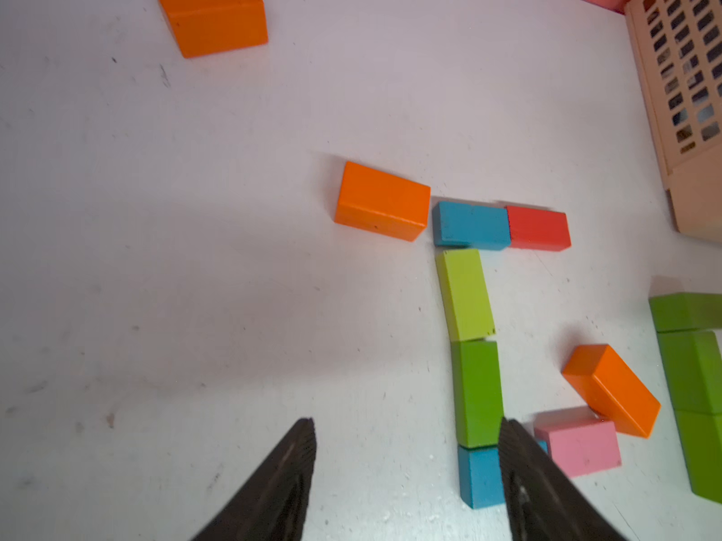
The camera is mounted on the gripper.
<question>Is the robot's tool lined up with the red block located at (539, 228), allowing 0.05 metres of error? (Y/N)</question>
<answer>N.</answer>
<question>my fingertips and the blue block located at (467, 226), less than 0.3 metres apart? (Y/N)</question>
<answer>Y.</answer>
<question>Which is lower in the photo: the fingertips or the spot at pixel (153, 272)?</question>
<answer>The fingertips.</answer>
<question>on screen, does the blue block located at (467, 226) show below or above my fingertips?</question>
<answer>Above.</answer>
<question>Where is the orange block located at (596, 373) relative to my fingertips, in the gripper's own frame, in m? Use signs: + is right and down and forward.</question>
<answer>+0.136, +0.072, +0.096</answer>
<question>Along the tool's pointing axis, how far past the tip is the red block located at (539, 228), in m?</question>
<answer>0.172</answer>
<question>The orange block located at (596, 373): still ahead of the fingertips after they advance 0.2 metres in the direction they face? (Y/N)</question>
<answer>N.</answer>
